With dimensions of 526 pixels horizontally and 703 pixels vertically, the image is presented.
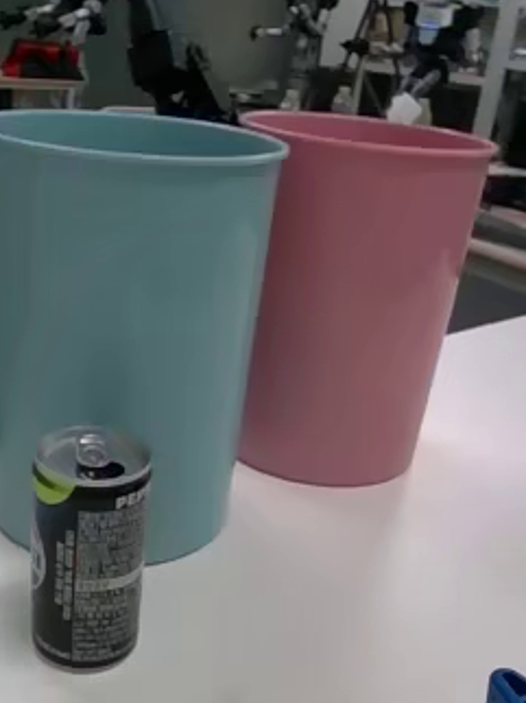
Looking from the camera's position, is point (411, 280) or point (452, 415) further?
point (452, 415)

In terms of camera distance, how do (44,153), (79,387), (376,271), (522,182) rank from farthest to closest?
1. (522,182)
2. (376,271)
3. (79,387)
4. (44,153)

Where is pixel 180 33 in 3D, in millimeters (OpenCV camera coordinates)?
(-74, -275, 784)

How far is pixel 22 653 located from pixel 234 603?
11.7 centimetres

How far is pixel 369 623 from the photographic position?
44.5 centimetres

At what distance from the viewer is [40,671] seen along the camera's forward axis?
0.376 m

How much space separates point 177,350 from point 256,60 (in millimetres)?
8254

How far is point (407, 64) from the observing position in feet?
21.426

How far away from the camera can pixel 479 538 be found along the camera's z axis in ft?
1.794

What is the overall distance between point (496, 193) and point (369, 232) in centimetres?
193.0

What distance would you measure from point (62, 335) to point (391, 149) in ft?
0.716

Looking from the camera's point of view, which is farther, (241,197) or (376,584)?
(376,584)

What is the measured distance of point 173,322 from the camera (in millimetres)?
416

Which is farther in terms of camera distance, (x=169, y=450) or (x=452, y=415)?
(x=452, y=415)

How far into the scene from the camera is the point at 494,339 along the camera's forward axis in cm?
94.2

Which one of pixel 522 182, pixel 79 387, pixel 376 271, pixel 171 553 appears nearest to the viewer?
pixel 79 387

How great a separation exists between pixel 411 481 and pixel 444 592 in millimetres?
137

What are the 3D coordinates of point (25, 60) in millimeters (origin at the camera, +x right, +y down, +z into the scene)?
(-1329, -1610, 4878)

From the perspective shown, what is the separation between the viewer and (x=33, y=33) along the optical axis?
204.49 inches

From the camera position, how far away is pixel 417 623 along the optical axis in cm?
45.0

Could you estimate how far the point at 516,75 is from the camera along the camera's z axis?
7590 millimetres

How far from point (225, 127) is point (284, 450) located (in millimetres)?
210

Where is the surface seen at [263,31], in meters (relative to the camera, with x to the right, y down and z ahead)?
(-0.023, -2.760, 7.904)
